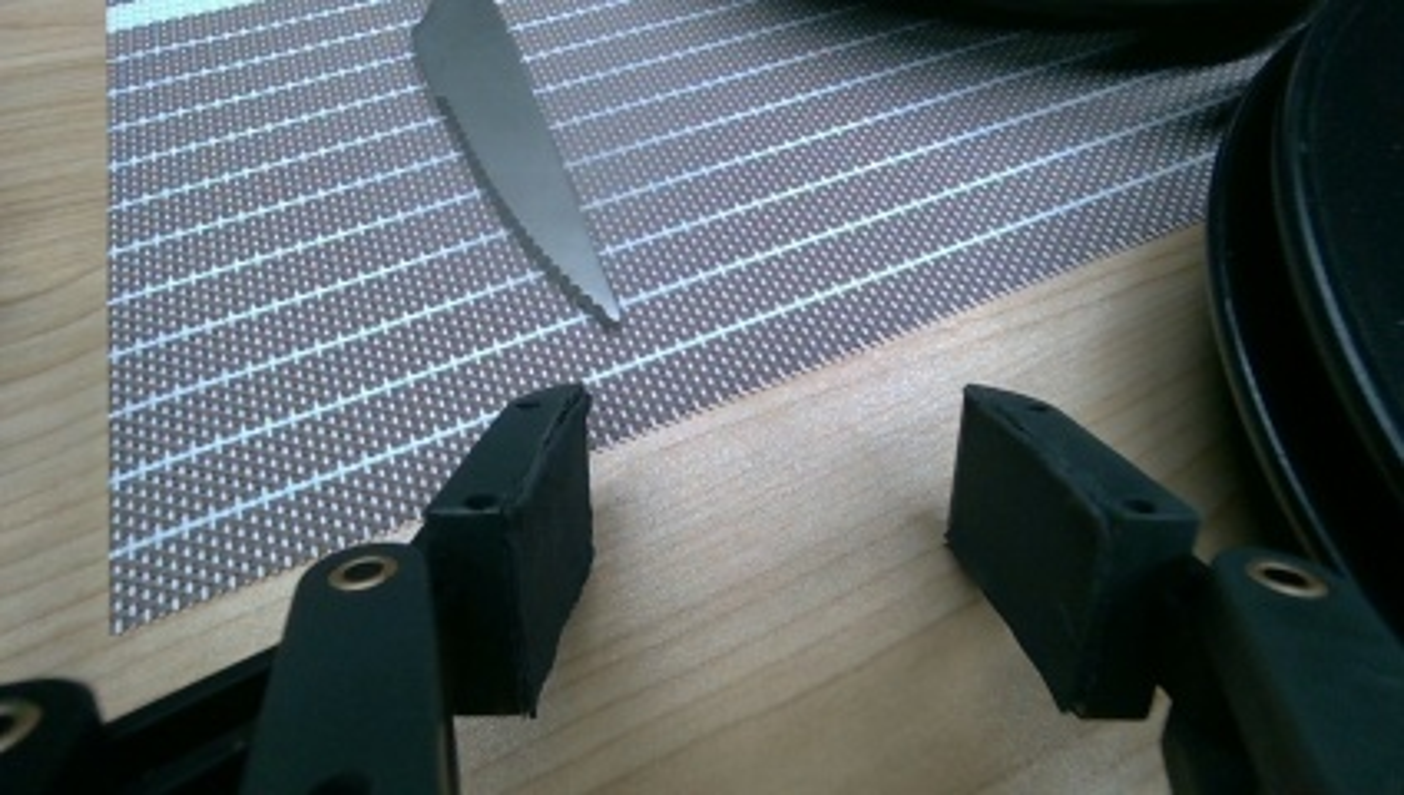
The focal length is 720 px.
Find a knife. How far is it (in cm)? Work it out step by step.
Position in the image: (511, 150)
Edge pixels: (482, 183), (554, 150)
Apparent span = sqrt((554 - 482)**2 + (183 - 150)**2) = 79 px
Physical span ~ 1.6 cm
Distance = focal length * physical span / apparent span = 720 * 1.6 / 79 = 14.6 cm
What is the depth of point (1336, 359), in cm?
8.1
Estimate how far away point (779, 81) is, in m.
0.16
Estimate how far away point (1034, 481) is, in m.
0.07
